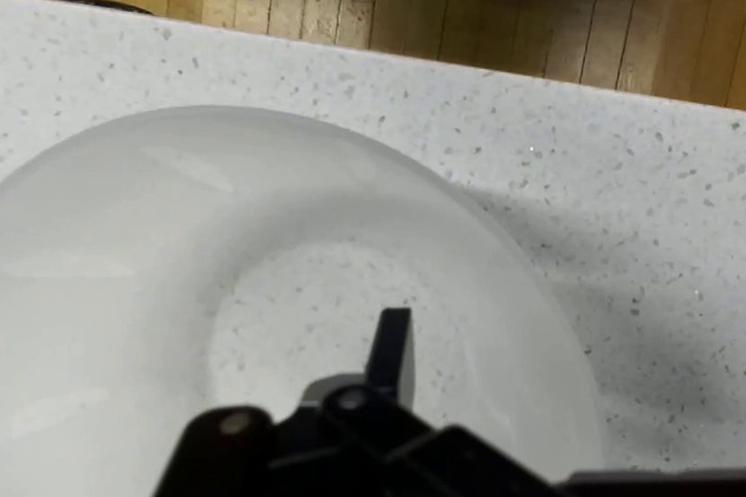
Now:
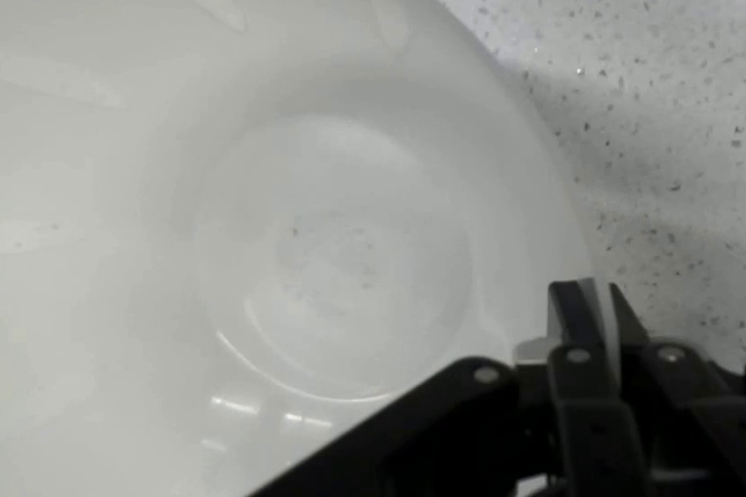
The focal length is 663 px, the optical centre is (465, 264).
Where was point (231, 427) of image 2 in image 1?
out of view
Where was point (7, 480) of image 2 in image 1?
out of view
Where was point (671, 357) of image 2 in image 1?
on the gripper
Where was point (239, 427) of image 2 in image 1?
out of view
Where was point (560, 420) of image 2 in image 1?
on the gripper
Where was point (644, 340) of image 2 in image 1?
on the gripper
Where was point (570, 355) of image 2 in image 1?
on the gripper
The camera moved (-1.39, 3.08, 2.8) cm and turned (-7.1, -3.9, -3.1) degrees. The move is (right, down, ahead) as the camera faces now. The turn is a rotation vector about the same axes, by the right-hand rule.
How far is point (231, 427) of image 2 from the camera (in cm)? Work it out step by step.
Same point in image 1: out of view, so can't triangulate
Depth ≈ 23.6 cm
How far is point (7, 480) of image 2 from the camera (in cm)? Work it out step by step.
Same point in image 1: out of view, so can't triangulate
Depth ≈ 19.2 cm
